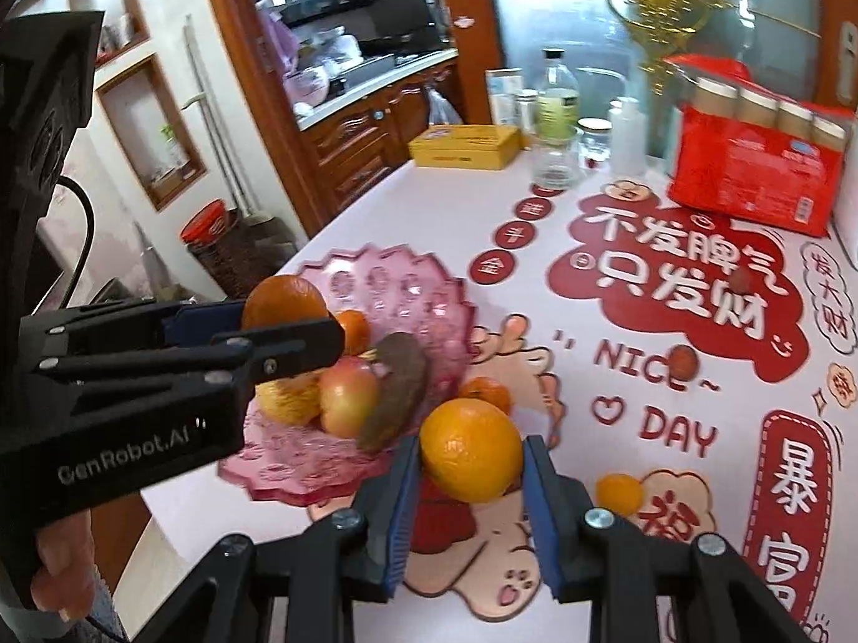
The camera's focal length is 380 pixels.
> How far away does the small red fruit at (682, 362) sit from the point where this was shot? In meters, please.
About 0.302 meters
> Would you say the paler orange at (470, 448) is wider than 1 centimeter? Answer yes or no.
Yes
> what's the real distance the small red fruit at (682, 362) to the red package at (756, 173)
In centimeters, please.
About 34.2 centimeters
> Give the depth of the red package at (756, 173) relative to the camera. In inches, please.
About 15.0 inches
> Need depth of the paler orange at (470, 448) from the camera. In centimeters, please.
About 11.0 centimeters
